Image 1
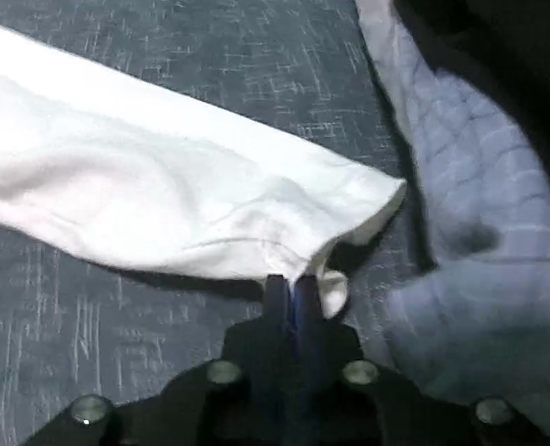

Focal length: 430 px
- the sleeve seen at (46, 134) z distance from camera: 15.4 cm
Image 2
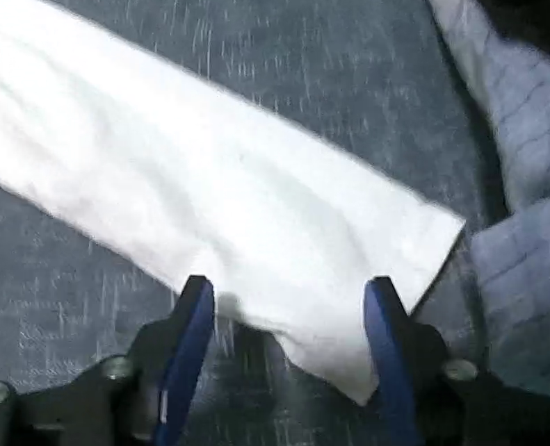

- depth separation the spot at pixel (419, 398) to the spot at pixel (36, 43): 14.9 cm
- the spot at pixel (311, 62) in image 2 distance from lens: 22.8 cm
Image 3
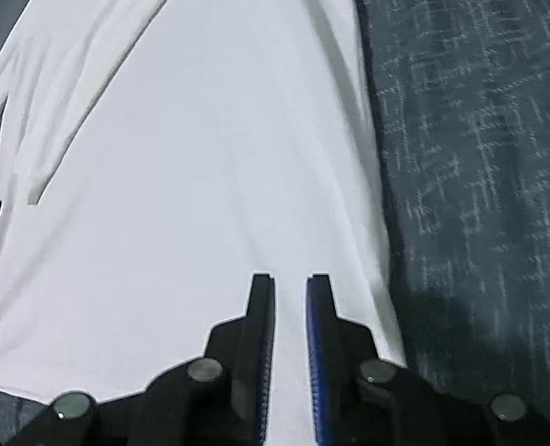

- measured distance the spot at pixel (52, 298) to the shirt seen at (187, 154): 18.8 cm
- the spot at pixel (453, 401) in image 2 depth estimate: 7.3 cm
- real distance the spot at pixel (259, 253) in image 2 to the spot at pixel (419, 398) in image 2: 10.6 cm
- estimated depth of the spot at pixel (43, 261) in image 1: 15.8 cm
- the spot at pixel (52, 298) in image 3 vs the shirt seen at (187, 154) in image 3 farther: The spot at pixel (52, 298) in image 3
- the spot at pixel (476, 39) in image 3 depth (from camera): 16.5 cm
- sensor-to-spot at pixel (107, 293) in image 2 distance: 16.8 cm
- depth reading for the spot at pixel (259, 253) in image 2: 17.2 cm
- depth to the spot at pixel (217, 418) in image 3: 7.5 cm
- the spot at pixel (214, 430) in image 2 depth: 14.6 cm
